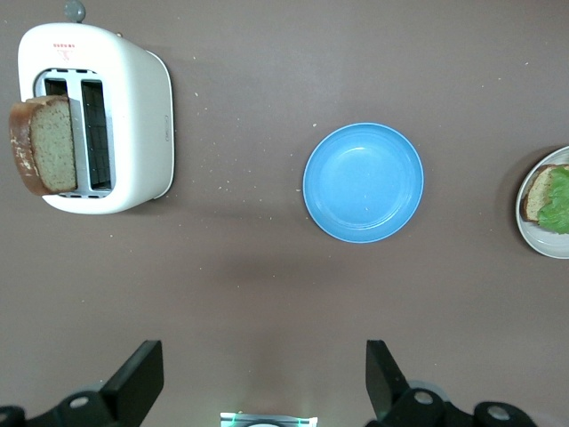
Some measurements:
I need the offset from my fingertips to the toaster seen at x=116, y=84 along my own left/right, up/down and forward/back axes. Answer: left by 18.9 centimeters, up by 19.5 centimeters, forward by 24.9 centimeters
Where do I need to move, side to side and up and down, to be pointing at the bread seen at x=40, y=120? Answer: left by 24.6 centimeters, up by 14.5 centimeters
